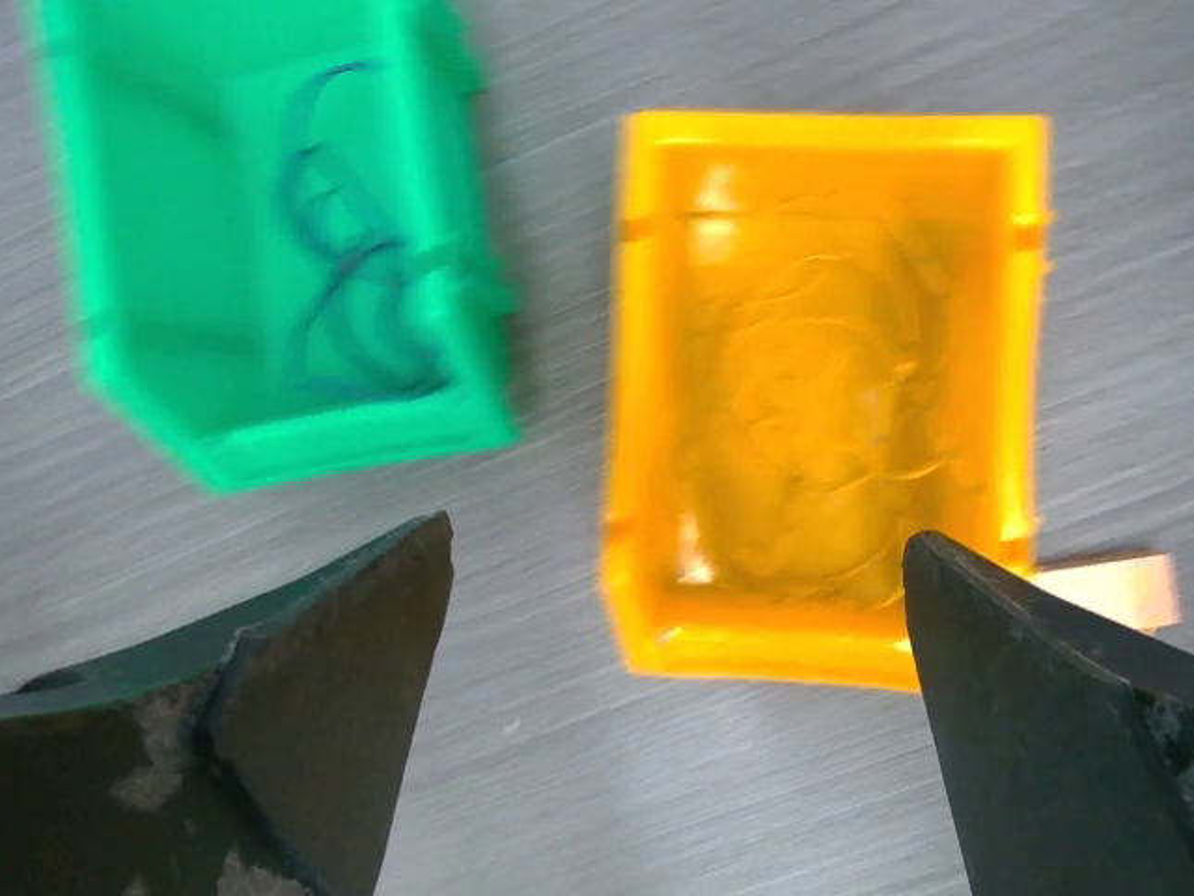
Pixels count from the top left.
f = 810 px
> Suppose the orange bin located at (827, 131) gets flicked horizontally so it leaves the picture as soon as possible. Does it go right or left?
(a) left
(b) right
b
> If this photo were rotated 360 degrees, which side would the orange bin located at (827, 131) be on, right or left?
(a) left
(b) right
b
